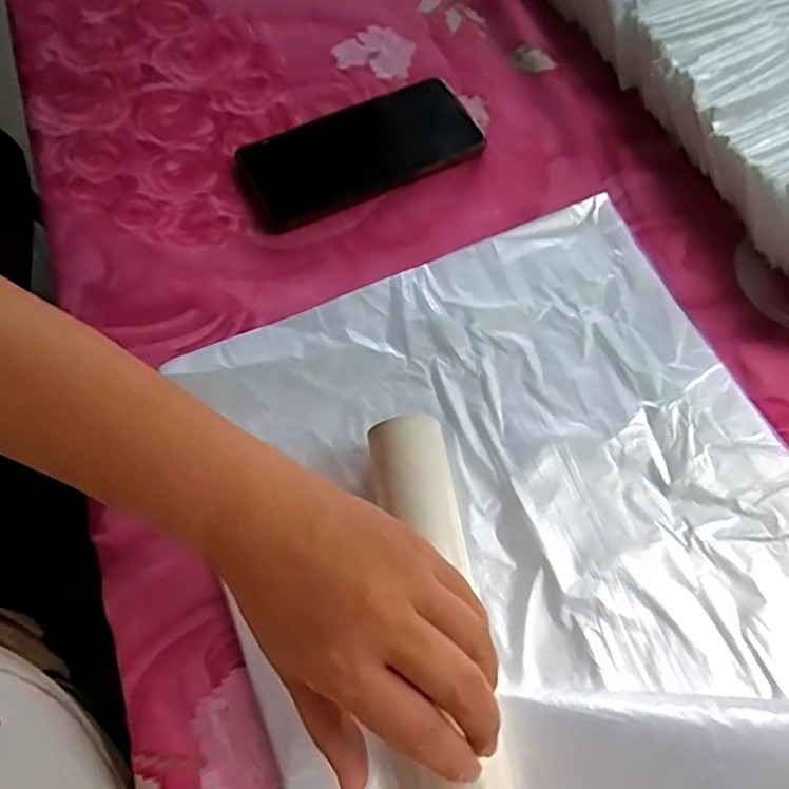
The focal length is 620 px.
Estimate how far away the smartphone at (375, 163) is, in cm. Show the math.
Edge pixels: (243, 192), (467, 110)
True size across the view ≈ 16.7 cm
Size in the image = √((467 - 243)² + (192 - 110)²) = 239 px
Depth = focal length × true size / size in the image = 620 × 16.7 / 239 = 43.3 cm
